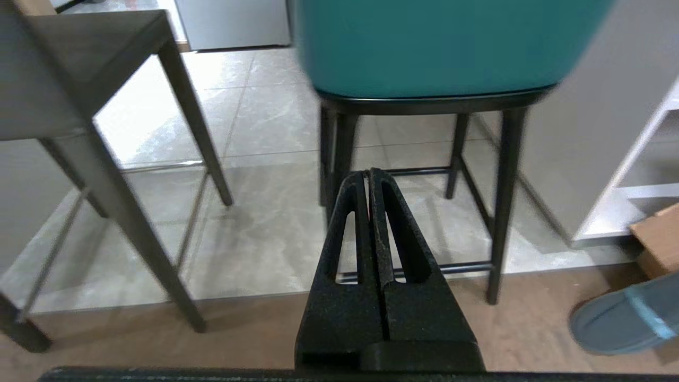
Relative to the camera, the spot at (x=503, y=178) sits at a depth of 0.588 meters.
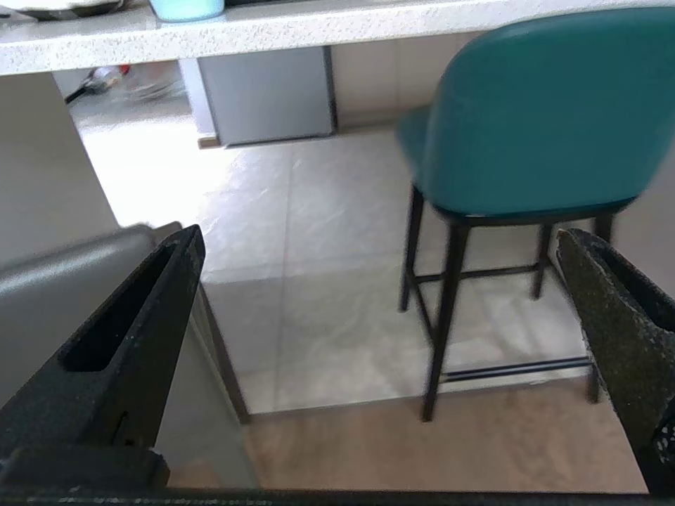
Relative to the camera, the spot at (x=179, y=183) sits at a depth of 2.112 meters.
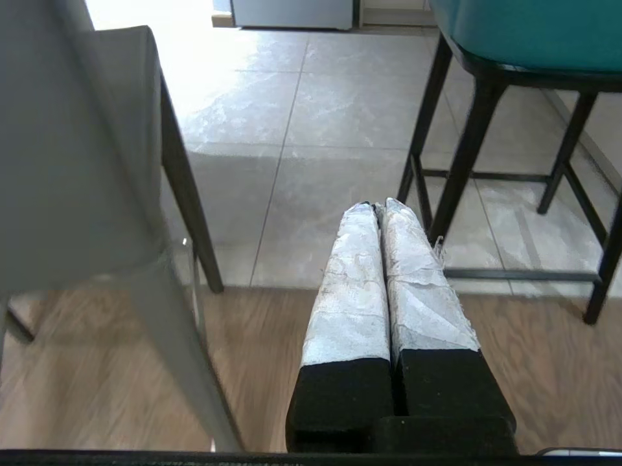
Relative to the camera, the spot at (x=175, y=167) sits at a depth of 0.646 meters.
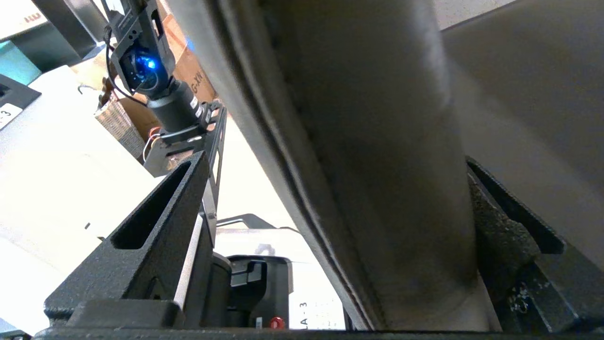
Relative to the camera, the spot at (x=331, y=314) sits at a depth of 0.513 meters.
